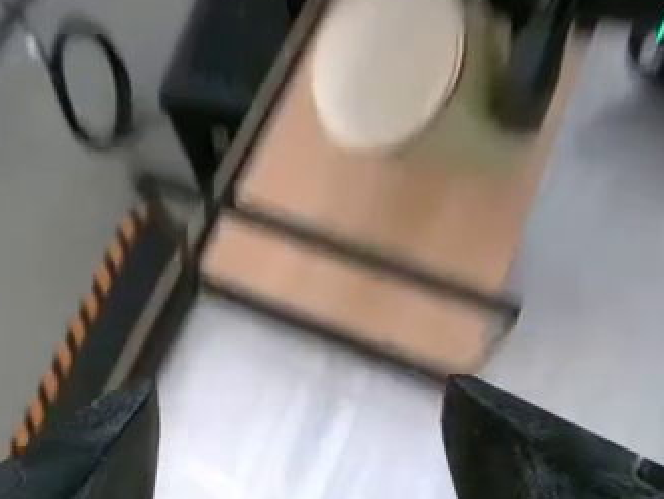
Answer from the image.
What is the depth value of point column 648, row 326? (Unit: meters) 0.476 m
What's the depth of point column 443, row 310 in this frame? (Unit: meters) 0.435 m
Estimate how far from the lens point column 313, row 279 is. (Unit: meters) 0.448 m
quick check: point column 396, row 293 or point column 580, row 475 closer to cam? Point column 580, row 475
